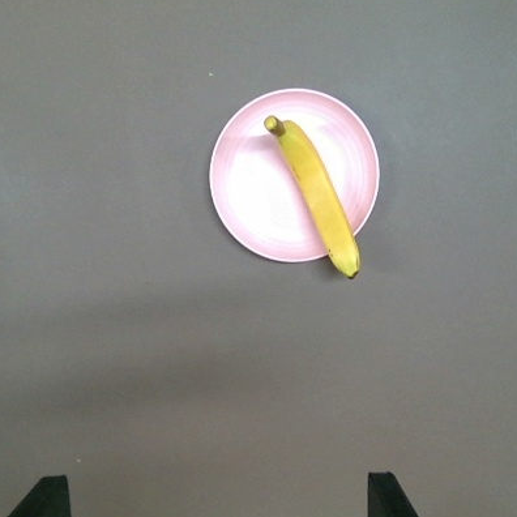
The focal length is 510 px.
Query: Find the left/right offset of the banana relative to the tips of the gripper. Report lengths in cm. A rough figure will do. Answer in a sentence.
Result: It's 8 centimetres right.
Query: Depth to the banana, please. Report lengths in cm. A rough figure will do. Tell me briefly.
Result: 56 centimetres or so.
